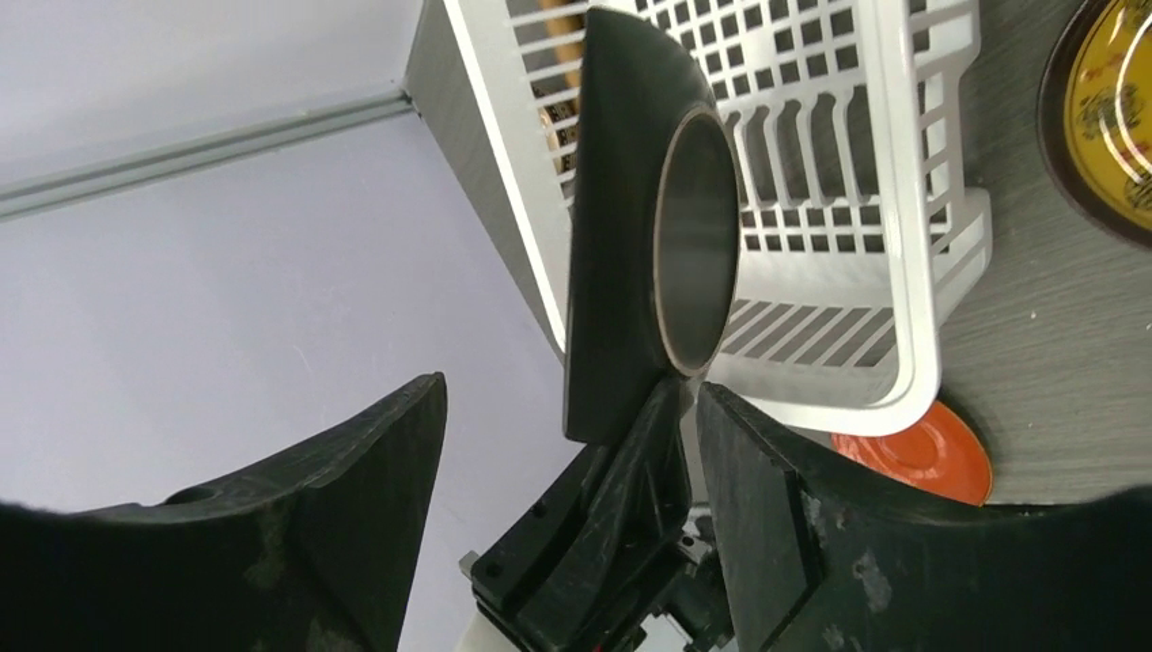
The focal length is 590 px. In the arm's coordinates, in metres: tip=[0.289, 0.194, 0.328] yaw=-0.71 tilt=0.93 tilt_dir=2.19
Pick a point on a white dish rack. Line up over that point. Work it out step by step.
White dish rack: pixel (833, 74)
Where the gripper would land: (911, 207)
Offset right in the image ≈ -0.120 m
Offset up in the image ≈ 0.002 m
Image right, in the arm's axes = (cos(yaw), sin(yaw)) = (cos(-0.71), sin(-0.71)) = (0.758, -0.652)
Image up, in the arm's axes = (-sin(yaw), cos(yaw)) = (0.652, 0.758)
Move = offset right * image right + offset up * image up = -0.120 * (0.758, -0.652) + 0.002 * (0.652, 0.758) = (-0.090, 0.080) m
Goal = tip + move = (0.289, 0.194) + (-0.090, 0.080) = (0.199, 0.274) m
Length of the move = sqrt((-0.090)^2 + 0.080^2) = 0.120 m
Lined up to begin with (within 0.02 m)? 0.120 >= 0.02, so no
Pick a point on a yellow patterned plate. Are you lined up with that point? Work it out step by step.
Yellow patterned plate: pixel (1094, 114)
Where the gripper would land: (911, 207)
Offset right in the image ≈ 0.014 m
Offset up in the image ≈ 0.015 m
Image right, in the arm's axes = (cos(yaw), sin(yaw)) = (cos(-0.71), sin(-0.71)) = (0.758, -0.652)
Image up, in the arm's axes = (-sin(yaw), cos(yaw)) = (0.652, 0.758)
Move = offset right * image right + offset up * image up = 0.014 * (0.758, -0.652) + 0.015 * (0.652, 0.758) = (0.020, 0.002) m
Goal = tip + move = (0.289, 0.194) + (0.020, 0.002) = (0.309, 0.196) m
Length of the move = sqrt(0.020^2 + 0.002^2) = 0.02010 m
Lined up (within 0.02 m)? 0.02010 >= 0.02, so no
